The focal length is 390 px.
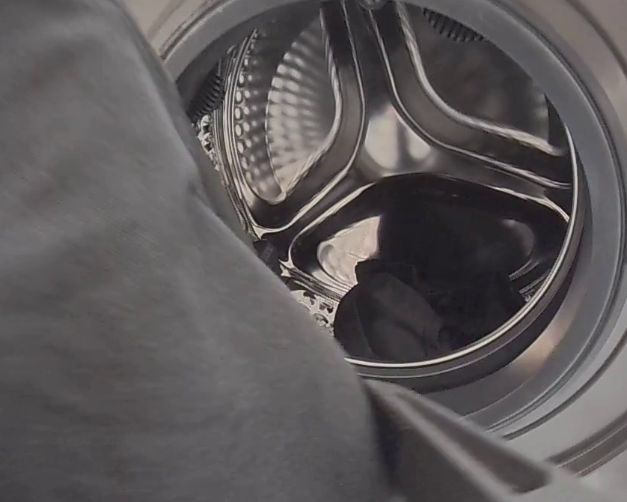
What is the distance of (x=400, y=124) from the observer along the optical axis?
444mm

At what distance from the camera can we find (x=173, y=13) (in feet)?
0.63

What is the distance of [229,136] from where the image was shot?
0.53m

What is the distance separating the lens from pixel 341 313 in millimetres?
505

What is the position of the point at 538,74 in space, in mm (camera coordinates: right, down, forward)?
(101, -70, 153)

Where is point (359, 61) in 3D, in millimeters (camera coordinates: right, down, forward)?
(61, -215, 424)

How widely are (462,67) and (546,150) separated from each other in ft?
0.45

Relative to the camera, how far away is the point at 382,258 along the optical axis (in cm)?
54.0

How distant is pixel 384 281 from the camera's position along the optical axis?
477 mm

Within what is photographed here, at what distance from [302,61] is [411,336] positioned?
1.143 feet

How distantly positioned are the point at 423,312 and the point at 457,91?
0.800 ft

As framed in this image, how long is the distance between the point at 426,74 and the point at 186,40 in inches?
12.08

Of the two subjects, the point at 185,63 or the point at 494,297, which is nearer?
the point at 185,63

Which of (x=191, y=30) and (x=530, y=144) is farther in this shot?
(x=530, y=144)

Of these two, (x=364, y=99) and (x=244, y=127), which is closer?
(x=364, y=99)

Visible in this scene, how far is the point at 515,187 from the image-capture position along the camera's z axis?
0.45 metres

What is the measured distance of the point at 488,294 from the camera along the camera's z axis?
1.497ft

